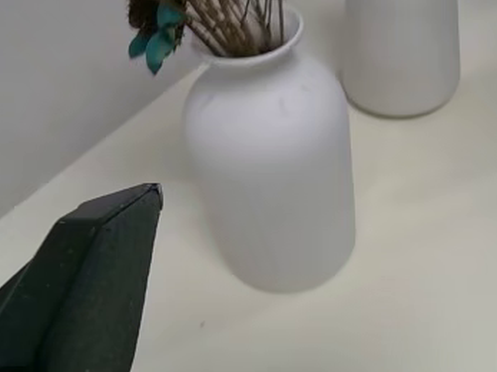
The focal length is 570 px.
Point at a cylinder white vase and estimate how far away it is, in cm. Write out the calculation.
Location: (398, 53)
Endpoints: (347, 1), (456, 1)
Size in pixels = 456 - 347 = 109 px
Actual size ≈ 6.6 cm
Distance from the camera = focal length * actual size / size in pixels = 570 * 6.6 / 109 = 34.5 cm
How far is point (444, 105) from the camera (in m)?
0.388
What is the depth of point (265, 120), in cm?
22.6
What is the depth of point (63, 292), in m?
0.065
